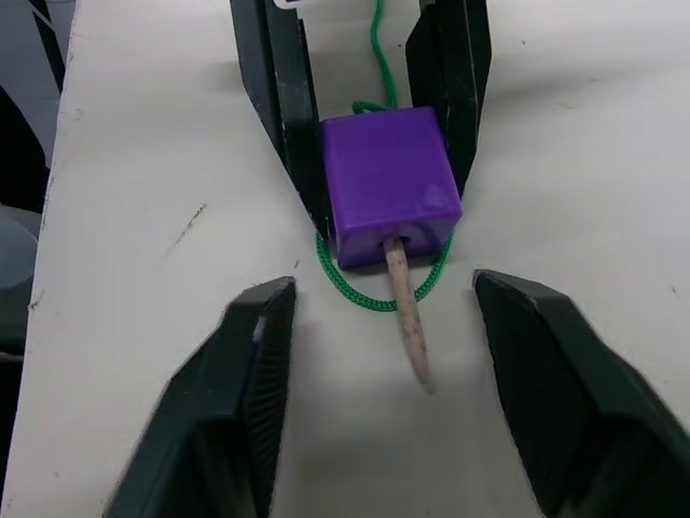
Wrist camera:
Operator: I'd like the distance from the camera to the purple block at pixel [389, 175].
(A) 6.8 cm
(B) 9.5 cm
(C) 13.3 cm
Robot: B
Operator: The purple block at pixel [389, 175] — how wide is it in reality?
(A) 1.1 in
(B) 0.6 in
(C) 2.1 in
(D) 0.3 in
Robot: A
